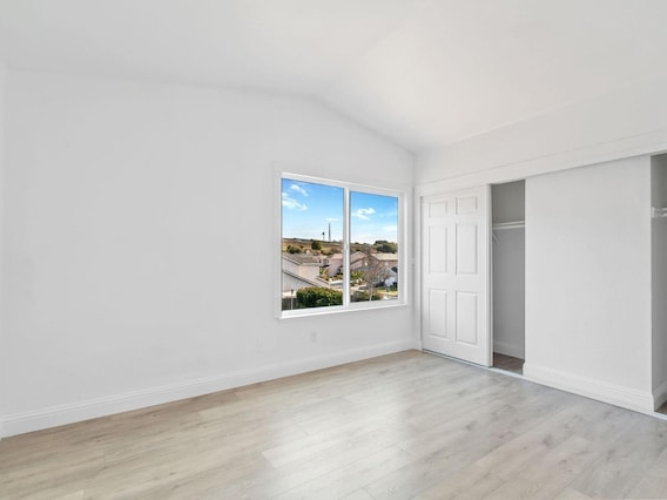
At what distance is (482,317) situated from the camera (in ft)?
13.6

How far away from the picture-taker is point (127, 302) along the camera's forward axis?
317 cm

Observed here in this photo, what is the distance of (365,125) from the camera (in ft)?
14.7

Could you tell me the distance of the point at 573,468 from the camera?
215cm

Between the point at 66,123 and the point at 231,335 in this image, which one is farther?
the point at 231,335

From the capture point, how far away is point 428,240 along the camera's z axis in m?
4.80

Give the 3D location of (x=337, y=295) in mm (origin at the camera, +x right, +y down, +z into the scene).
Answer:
(59, 547, 4482)

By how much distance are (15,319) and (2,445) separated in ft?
2.76

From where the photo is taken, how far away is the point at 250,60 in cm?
316

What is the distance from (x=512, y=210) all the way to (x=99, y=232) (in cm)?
448

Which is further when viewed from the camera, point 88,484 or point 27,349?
point 27,349

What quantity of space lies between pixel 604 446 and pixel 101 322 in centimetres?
379

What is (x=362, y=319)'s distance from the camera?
4.54 m

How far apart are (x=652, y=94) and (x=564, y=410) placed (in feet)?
8.59

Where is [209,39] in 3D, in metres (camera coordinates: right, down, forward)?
(-0.91, -1.55, 2.78)

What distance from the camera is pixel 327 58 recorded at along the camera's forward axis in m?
3.27

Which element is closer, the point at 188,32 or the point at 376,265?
the point at 188,32

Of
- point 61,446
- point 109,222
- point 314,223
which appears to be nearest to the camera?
point 61,446

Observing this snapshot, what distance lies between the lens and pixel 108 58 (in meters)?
2.81

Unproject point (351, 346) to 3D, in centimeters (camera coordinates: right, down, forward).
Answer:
(23, 116, 442)

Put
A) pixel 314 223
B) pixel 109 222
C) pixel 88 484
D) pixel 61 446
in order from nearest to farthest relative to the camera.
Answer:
pixel 88 484 → pixel 61 446 → pixel 109 222 → pixel 314 223

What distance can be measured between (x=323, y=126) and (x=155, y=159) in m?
1.82

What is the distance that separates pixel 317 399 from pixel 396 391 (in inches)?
29.3
